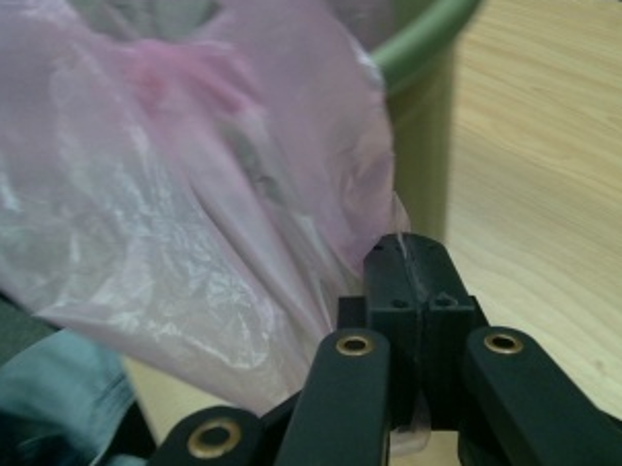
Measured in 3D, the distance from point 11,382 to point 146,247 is 39.6 cm.
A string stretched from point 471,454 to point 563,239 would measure 26.6 cm.
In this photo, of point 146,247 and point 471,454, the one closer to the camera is point 471,454.
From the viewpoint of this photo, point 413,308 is 7.7 cm away.
